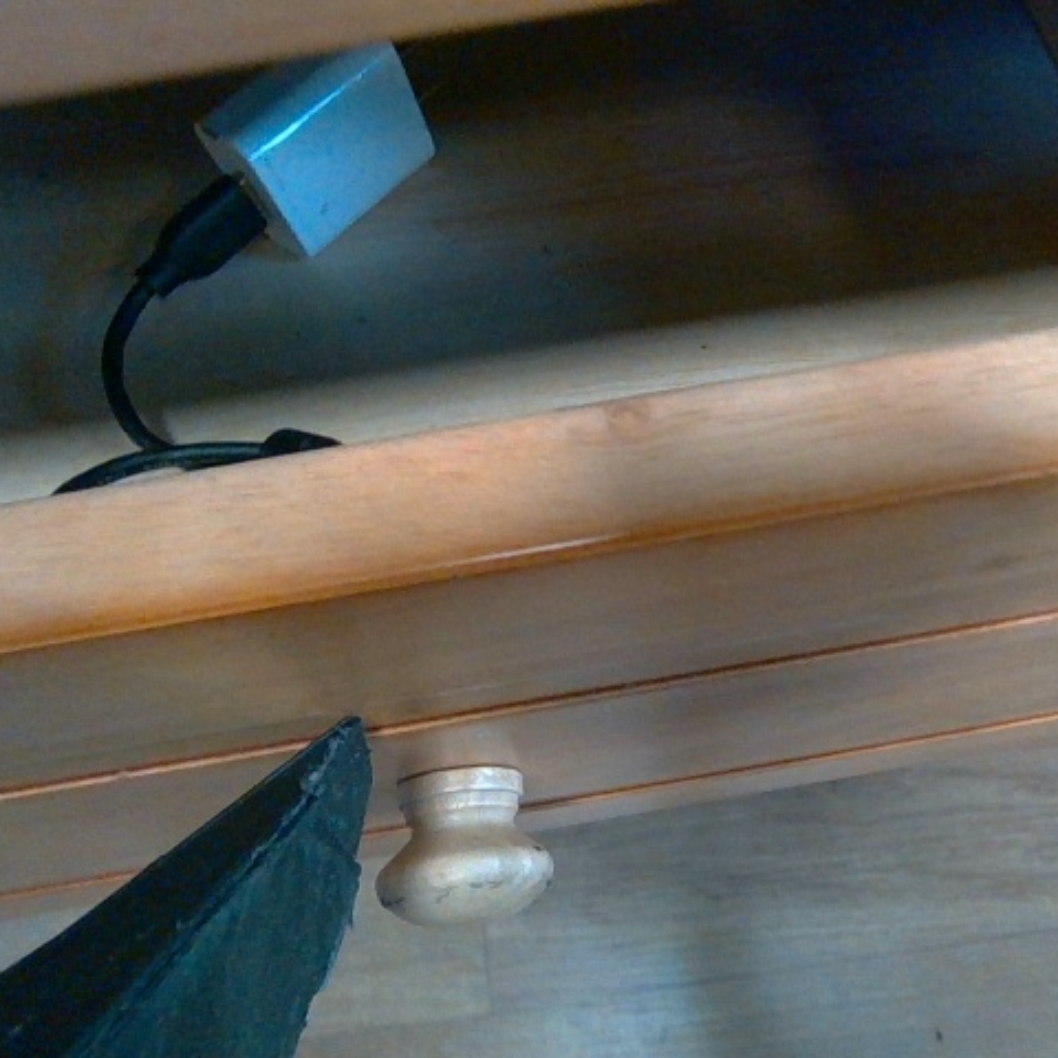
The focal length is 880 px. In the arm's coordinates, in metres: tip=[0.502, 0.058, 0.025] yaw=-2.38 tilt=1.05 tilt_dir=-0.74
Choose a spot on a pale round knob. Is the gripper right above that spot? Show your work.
Pale round knob: pixel (463, 843)
Where the gripper would land: (713, 737)
Offset right in the picture ≈ -0.034 m
Offset up in the picture ≈ -0.009 m
Picture right, in the arm's axes = (cos(yaw), sin(yaw)) = (cos(-2.38), sin(-2.38)) = (-0.724, -0.690)
Picture up, in the arm's axes = (-sin(yaw), cos(yaw)) = (0.690, -0.724)
Move = offset right × picture right + offset up × picture up = -0.034 × (-0.724, -0.690) + (-0.009) × (0.690, -0.724) = (0.018, 0.030) m
New position = tip + move = (0.502, 0.058) + (0.018, 0.030) = (0.520, 0.088) m
Distance to move = √(0.018² + 0.030²) = 0.035 m
Lined up (within 0.02 m)? 0.035 ≥ 0.02, so no
